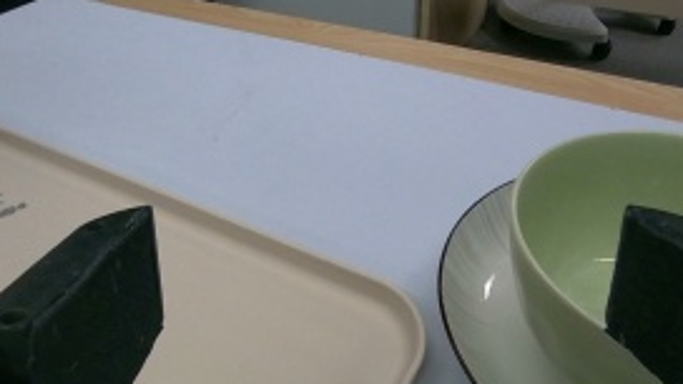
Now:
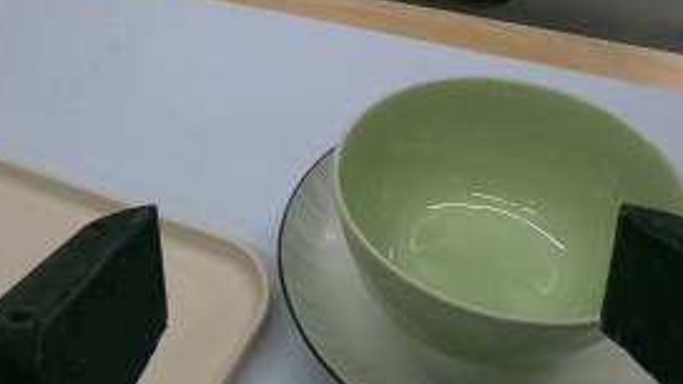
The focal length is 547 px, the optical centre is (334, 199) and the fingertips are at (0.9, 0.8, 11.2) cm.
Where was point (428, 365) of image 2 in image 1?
out of view
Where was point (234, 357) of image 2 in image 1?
out of view
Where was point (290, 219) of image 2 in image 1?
[446, 265]
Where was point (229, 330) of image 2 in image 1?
[385, 372]
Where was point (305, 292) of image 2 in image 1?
[465, 339]
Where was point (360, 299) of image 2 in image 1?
[520, 352]
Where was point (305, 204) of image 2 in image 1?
[459, 252]
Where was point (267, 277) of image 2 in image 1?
[423, 321]
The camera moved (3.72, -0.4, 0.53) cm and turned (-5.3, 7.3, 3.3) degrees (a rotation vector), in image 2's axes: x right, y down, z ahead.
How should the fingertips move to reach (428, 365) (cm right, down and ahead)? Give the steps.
Match in image 1: out of view, so can't triangulate
Depth by eye ≈ 20.4 cm
Right of the camera = (x - centre x) × depth / focal length = (428 - 334) × 20.4 / 547 = 3.5 cm
Down from the camera = (y - centre y) × depth / focal length = (365 - 199) × 20.4 / 547 = 6.2 cm
From the fingertips = (right, down, depth) - fingertips = (3.5, 6.2, 20.4) - (0.9, 0.8, 11.2) = (2.6, 5.4, 9.2) cm
Would the fingertips close on that exact spot? no
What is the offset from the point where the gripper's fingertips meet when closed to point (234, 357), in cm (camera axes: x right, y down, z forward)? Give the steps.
Match in image 1: out of view, so can't triangulate
Depth by eye ≈ 20.2 cm
Right of the camera = (x - centre x) × depth / focal length = (234 - 334) × 20.2 / 547 = -3.7 cm
Down from the camera = (y - centre y) × depth / focal length = (357 - 199) × 20.2 / 547 = 5.8 cm
From the fingertips = (right, down, depth) - fingertips = (-3.7, 5.8, 20.2) - (0.9, 0.8, 11.2) = (-4.6, 5.0, 9.0) cm
Would the fingertips close on that exact spot? no
